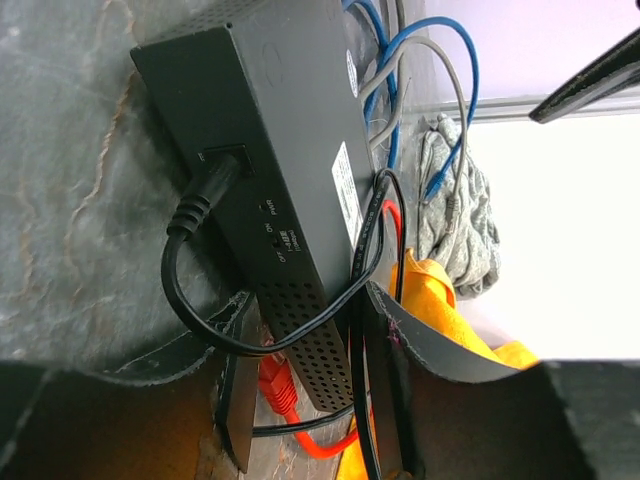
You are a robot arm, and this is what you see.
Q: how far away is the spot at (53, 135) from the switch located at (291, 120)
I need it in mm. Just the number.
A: 56
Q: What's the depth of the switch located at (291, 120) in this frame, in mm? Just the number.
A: 107
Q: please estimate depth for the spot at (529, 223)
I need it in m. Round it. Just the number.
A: 0.60
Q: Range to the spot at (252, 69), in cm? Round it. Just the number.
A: 9
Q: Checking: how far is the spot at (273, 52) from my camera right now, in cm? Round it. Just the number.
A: 10
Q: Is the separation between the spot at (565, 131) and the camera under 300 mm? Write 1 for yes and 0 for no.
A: 0
